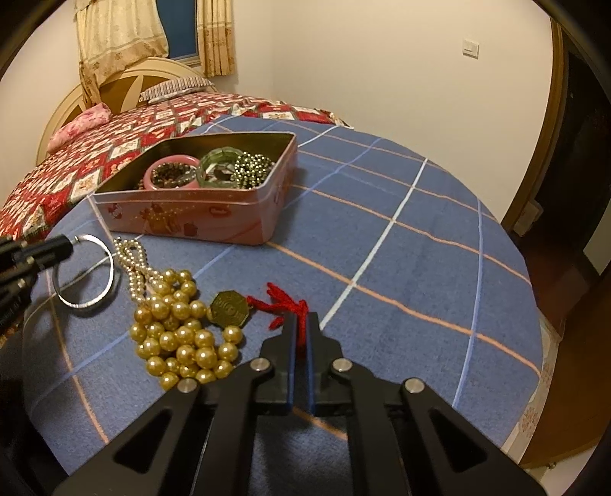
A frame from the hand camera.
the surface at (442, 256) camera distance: 0.17 m
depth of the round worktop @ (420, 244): 0.18 m
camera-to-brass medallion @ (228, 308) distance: 0.13 m
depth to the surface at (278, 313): 0.14 m
